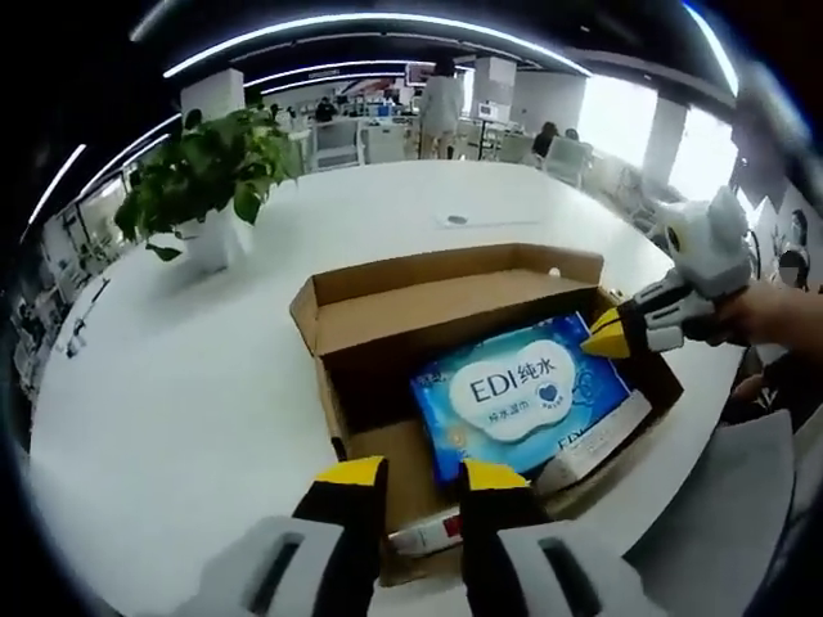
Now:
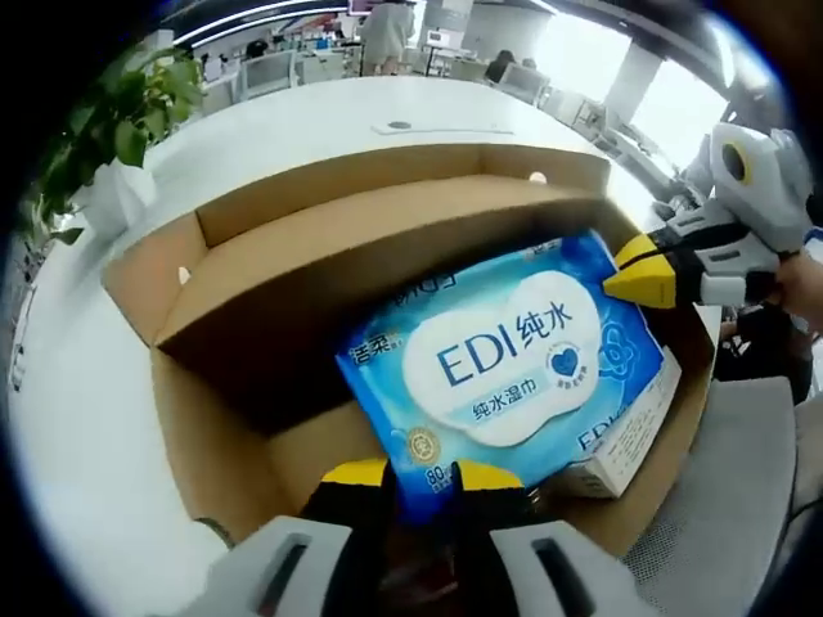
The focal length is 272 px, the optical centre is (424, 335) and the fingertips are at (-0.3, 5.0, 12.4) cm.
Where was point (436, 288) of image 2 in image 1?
[472, 348]
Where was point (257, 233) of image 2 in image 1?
[357, 302]
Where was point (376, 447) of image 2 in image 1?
[426, 435]
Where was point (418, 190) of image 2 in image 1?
[469, 283]
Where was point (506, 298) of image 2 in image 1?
[514, 355]
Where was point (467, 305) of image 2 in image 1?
[490, 358]
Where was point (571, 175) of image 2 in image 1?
[577, 269]
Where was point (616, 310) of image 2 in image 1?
[591, 363]
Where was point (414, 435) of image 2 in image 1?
[451, 430]
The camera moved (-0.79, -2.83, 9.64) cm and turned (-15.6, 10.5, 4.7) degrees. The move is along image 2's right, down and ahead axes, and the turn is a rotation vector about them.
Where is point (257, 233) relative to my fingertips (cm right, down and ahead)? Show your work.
Match in image 1: (357, 302)
Lens distortion: too large to triangulate
Depth ≈ 15.8 cm
Right of the camera ≈ -12.0 cm
Down from the camera ≈ -7.4 cm
Offset = (right, down, depth) - fingertips = (-12.0, -7.4, 15.8) - (-0.3, 5.0, 12.4) = (-11.7, -12.4, 3.4) cm
Would closing now pinch that exact spot? no
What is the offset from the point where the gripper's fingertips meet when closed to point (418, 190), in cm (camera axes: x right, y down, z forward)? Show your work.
Match in image 1: (469, 283)
Lens distortion: too large to triangulate
Depth ≈ 19.2 cm
Right of the camera ≈ -0.5 cm
Down from the camera ≈ -11.4 cm
Offset = (right, down, depth) - fingertips = (-0.5, -11.4, 19.2) - (-0.3, 5.0, 12.4) = (-0.2, -16.4, 6.8) cm
Would closing now pinch that exact spot? no
